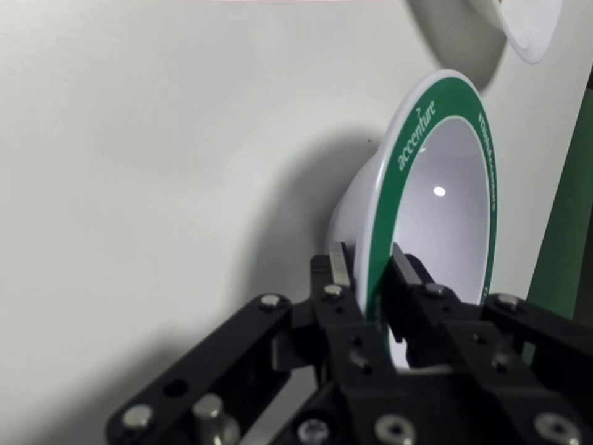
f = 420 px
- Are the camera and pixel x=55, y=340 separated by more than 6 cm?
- Yep.
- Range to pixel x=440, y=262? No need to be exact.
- 25 cm.
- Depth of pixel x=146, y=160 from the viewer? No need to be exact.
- 14 cm.
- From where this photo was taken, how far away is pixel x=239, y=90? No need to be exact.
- 16 cm.
